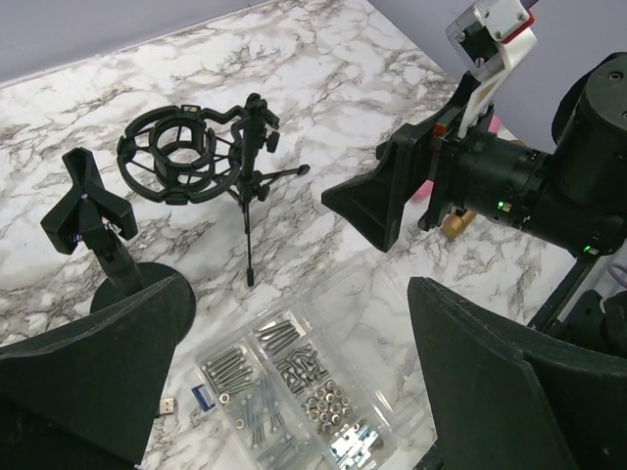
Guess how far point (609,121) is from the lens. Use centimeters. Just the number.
17.6
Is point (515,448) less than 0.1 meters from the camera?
Yes.
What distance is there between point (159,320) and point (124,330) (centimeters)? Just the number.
2.3
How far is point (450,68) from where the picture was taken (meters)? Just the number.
0.761
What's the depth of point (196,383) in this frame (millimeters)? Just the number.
413
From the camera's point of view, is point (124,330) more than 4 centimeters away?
Yes.
